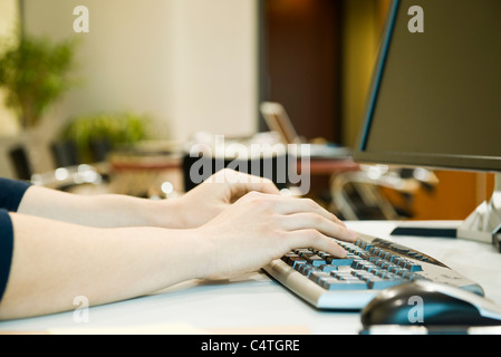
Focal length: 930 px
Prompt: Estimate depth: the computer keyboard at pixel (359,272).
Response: 99.9 cm

